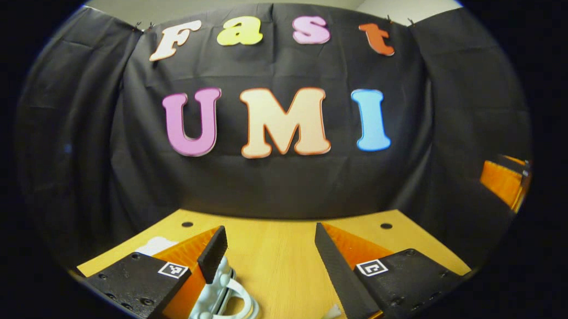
Prompt: Tell me how far it is between pixel x=158, y=88 and the wooden table at x=276, y=273.
Response: about 98.2 cm

Prompt: need distance pixel x=251, y=269 to pixel x=275, y=67
Response: about 82.5 cm

Prompt: Tell me the distance between the camera and the wooden table at x=276, y=273.
Response: about 39.6 cm

Prompt: Could you estimate how far pixel x=249, y=243 is from the camera?
Response: about 54.7 cm

Prompt: Pixel x=227, y=91 — depth?
Response: about 63.6 cm

Prompt: How much distance lies between pixel x=158, y=137 and pixel x=288, y=51, point to point?
Response: about 74.4 cm

Prompt: what depth is pixel x=251, y=269 at
Response: about 40.9 cm

